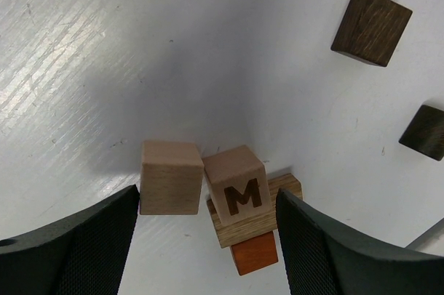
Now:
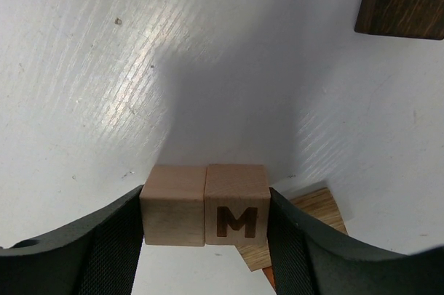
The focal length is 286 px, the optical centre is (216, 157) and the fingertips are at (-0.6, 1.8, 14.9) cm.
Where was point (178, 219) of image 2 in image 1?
[178, 185]
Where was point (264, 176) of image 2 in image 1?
[251, 152]
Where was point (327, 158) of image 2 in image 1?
[294, 148]
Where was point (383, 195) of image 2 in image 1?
[328, 183]
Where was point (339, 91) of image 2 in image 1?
[312, 93]
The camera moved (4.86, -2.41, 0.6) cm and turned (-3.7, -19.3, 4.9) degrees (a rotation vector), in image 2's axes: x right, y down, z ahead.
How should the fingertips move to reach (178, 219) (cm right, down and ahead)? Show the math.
Match in image 1: (178, 185)
Lens distortion: small
With the camera's turn undone = (178, 185) rotated by (3.7, 19.3, -4.9) degrees = (277, 166)
Parallax in x = 277 - 178 = 99 px
Pixels from centre = 277 - 216 = 61 px
Depth = (focal length * move right - pixels from centre * move ahead) / parallax = (286 * 4.86 - 61 * 0.6) / 99 = (1389.96 - 36.6) / 99 = 1353.36 / 99 = 13.7 cm
Right of the camera = (x - centre x) * depth / focal length = (178 - 216) * 13.7 / 286 = -1.8 cm
Down from the camera = (y - centre y) * depth / focal length = (219 - 157) * 13.7 / 286 = 3.0 cm
From the fingertips = (right, down, depth) - fingertips = (-1.8, 3.0, 13.7) - (-0.6, 1.8, 14.9) = (-1.2, 1.2, -1.2) cm
Between the fingers? yes
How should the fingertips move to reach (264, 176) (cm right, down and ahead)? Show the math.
Match in image 1: (251, 152)
Lens distortion: small
With the camera's turn undone = (251, 152) rotated by (3.7, 19.3, -4.9) degrees = (356, 124)
Parallax in x = 356 - 264 = 92 px
Pixels from centre = 356 - 216 = 140 px
Depth = (focal length * move right - pixels from centre * move ahead) / parallax = (286 * 4.86 - 140 * 0.6) / 92 = (1389.96 - 84) / 92 = 1305.96 / 92 = 14.2 cm
Right of the camera = (x - centre x) * depth / focal length = (264 - 216) * 14.2 / 286 = 2.4 cm
Down from the camera = (y - centre y) * depth / focal length = (176 - 157) * 14.2 / 286 = 0.9 cm
From the fingertips = (right, down, depth) - fingertips = (2.4, 0.9, 14.2) - (-0.6, 1.8, 14.9) = (3.0, -0.9, -0.7) cm
Between the fingers? maybe
